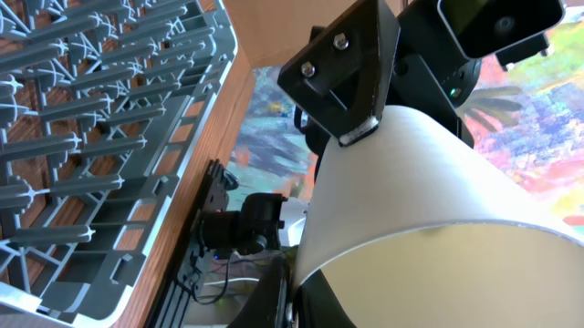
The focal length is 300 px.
The segment joining the surface at [429, 43] and the surface at [532, 175] has a length of 113.3cm.
From the lens, the surface at [49, 129] is about 28.1cm away.
As for the surface at [532, 175] and the surface at [503, 262], the farther away is the surface at [532, 175].
Of the surface at [428, 46] and the surface at [18, 15], the more remote from the camera is the surface at [18, 15].
The distance of the surface at [49, 129] from the surface at [503, 262] is about 36.0cm.
Relative to the camera, the surface at [135, 238] sits at a depth of 28.8cm.
